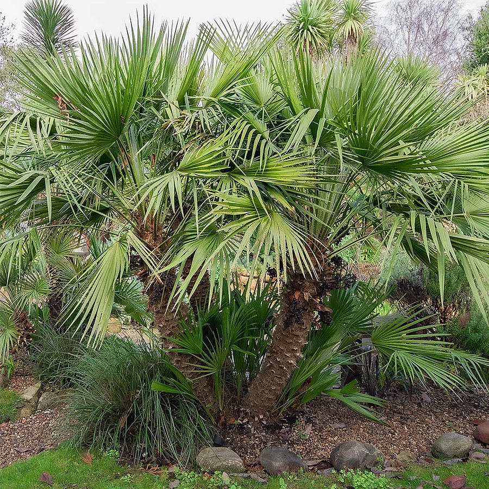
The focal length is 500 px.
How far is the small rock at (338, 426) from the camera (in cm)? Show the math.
Edges: (329, 425), (346, 425)
Actual size ≈ 14.3 cm
Apparent size = 346 − 329 = 17 px
Depth = focal length × actual size / apparent size = 500 × 14.3 / 17 = 420.6 cm
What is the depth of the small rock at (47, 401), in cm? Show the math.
Edges: (37, 401), (59, 401)
Actual size ≈ 21.4 cm
Apparent size = 59 − 37 = 22 px
Depth = focal length × actual size / apparent size = 500 × 21.4 / 22 = 486.4 cm
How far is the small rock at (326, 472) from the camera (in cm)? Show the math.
Edges: (318, 474), (335, 470)
Actual size ≈ 12.4 cm
Apparent size = √((335 − 318)² + (474 − 470)²) = 17 px
Depth = focal length × actual size / apparent size = 500 × 12.4 / 17 = 364.7 cm
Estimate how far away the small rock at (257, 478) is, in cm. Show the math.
Edges: (249, 473), (264, 483)
Actual size ≈ 12.6 cm
Apparent size = √((264 − 249)² + (483 − 473)²) = 18 px
Depth = focal length × actual size / apparent size = 500 × 12.6 / 18 = 350.0 cm
